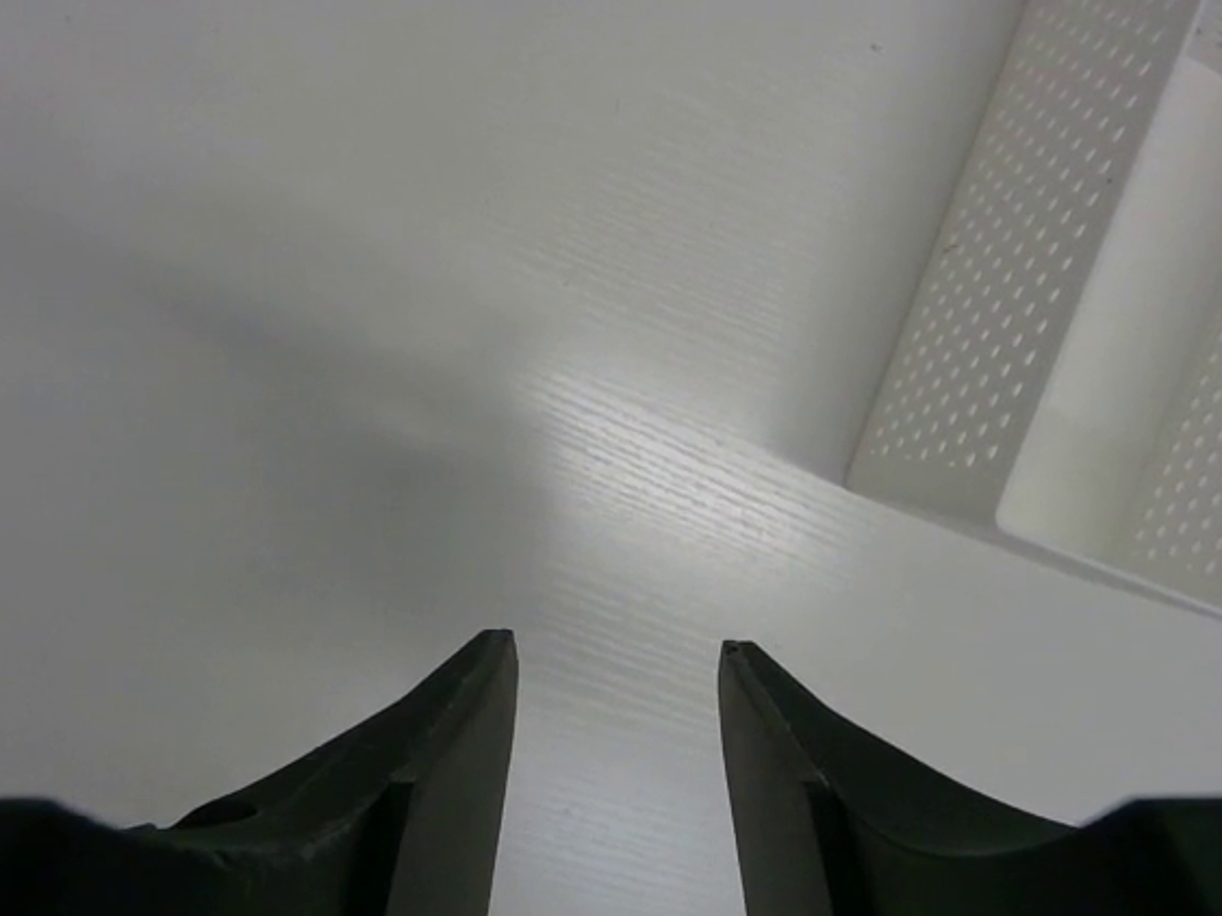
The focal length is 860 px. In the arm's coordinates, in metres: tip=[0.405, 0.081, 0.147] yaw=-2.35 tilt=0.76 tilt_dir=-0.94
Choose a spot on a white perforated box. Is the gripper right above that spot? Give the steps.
White perforated box: at (1090, 400)
Where the gripper would land: (547, 542)
Error right in the image: about 0.214 m
Error up in the image: about 0.052 m
Image right, in the arm's axes = (cos(yaw), sin(yaw)) = (cos(-2.35), sin(-2.35)) = (-0.703, -0.711)
Image up, in the arm's axes = (-sin(yaw), cos(yaw)) = (0.711, -0.703)
Move = error right * image right + error up * image up = 0.214 * (-0.703, -0.711) + 0.052 * (0.711, -0.703) = (-0.113, -0.189) m
New position = tip + move = (0.405, 0.081) + (-0.113, -0.189) = (0.292, -0.108) m
Length of the move = sqrt((-0.113)^2 + (-0.189)^2) = 0.220 m
Lined up (within 0.02 m)? 0.220 >= 0.02, so no
